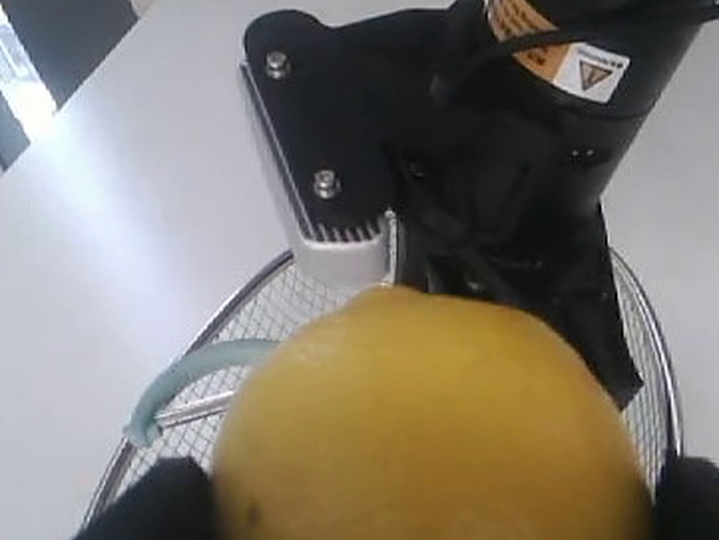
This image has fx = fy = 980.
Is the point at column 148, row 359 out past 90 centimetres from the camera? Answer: no
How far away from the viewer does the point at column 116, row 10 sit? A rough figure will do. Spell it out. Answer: one hundred two centimetres
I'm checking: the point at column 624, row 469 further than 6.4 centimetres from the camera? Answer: yes
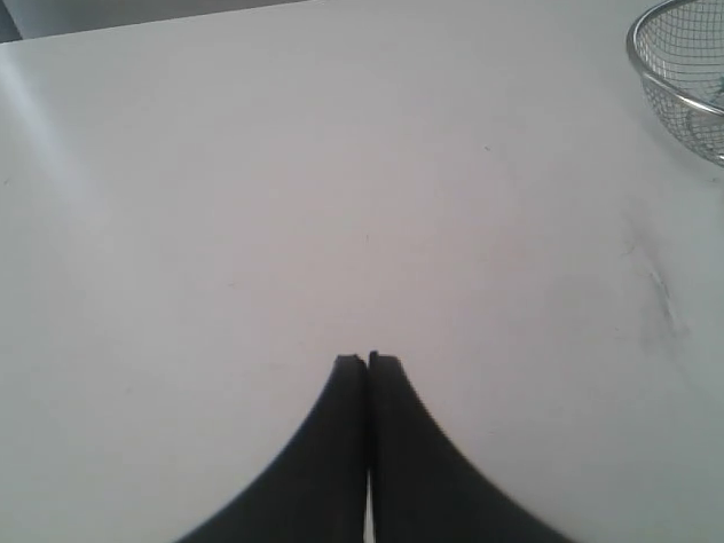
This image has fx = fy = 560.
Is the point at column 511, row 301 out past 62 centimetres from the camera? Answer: no
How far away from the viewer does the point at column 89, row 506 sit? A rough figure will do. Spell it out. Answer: twenty-four centimetres
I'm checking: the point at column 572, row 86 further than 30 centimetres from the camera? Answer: yes
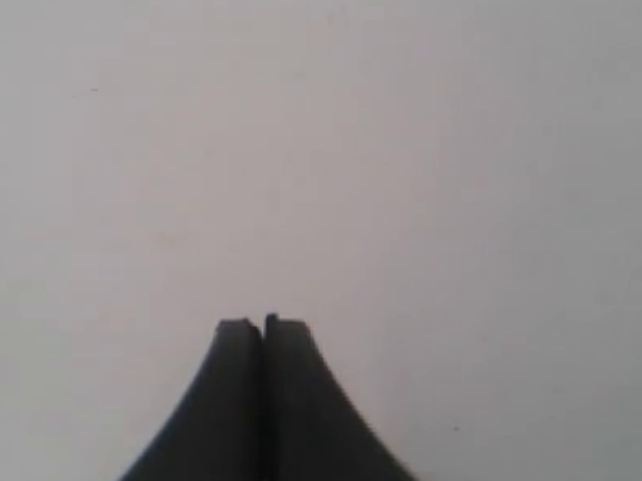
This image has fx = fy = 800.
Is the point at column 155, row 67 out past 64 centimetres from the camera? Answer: no
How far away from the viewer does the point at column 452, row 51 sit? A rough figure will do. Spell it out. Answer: twenty-seven centimetres
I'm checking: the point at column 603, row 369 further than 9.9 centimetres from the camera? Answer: yes
